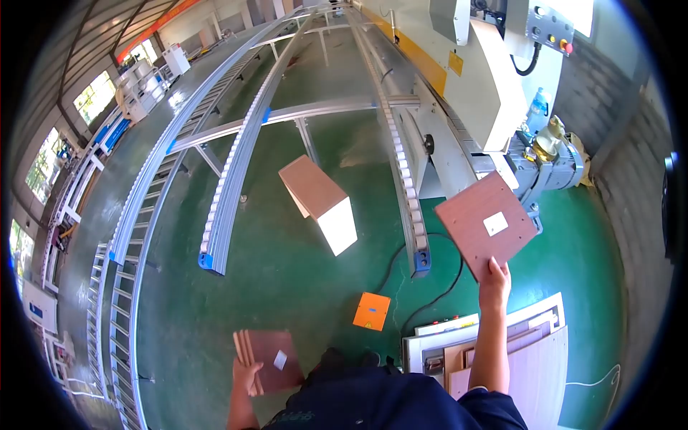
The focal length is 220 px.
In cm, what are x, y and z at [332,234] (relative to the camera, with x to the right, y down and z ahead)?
(-7.3, 14.6, 121.7)

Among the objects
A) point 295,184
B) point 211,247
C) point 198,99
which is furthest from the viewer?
point 198,99

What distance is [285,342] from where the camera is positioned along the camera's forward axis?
665 millimetres

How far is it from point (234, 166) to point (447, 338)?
1.06 meters

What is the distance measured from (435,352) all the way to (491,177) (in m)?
0.57

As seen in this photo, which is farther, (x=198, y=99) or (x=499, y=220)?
(x=198, y=99)

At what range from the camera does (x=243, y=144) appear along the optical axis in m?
0.92

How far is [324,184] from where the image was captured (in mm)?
1190

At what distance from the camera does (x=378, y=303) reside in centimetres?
127.7

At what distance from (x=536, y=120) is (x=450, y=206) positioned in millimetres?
710

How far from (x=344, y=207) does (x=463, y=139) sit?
66.6cm

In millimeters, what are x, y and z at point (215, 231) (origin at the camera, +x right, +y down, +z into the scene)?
(-454, 79, 674)

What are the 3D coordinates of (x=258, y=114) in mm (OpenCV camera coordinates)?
(-486, -527, 1080)

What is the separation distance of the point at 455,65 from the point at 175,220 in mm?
2806

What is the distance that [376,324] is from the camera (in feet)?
3.94

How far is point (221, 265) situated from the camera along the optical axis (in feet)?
2.23

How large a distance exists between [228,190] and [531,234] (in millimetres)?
1017

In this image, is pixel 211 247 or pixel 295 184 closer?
pixel 211 247

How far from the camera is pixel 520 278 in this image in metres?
1.32

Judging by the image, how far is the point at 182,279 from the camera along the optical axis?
1.58 meters

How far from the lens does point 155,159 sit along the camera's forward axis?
1112 millimetres

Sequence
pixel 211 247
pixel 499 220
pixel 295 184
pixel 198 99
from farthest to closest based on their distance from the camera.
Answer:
1. pixel 198 99
2. pixel 295 184
3. pixel 211 247
4. pixel 499 220
